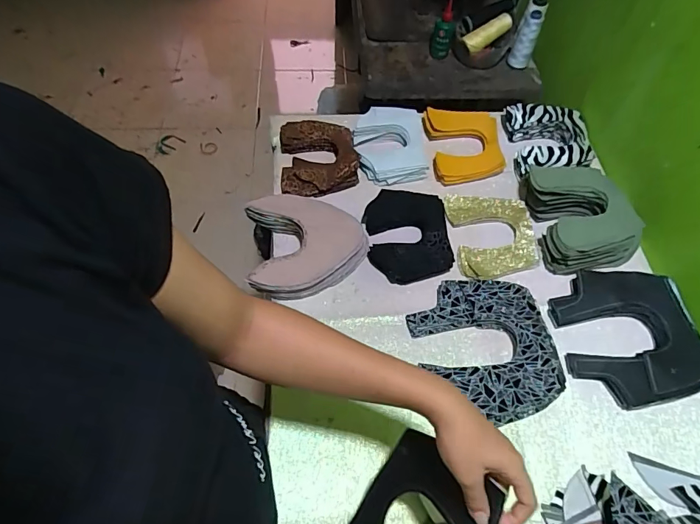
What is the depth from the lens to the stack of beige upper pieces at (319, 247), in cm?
65.5
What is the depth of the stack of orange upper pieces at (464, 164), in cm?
79.3
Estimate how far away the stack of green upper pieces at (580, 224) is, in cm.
69.3
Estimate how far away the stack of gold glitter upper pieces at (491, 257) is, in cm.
70.2
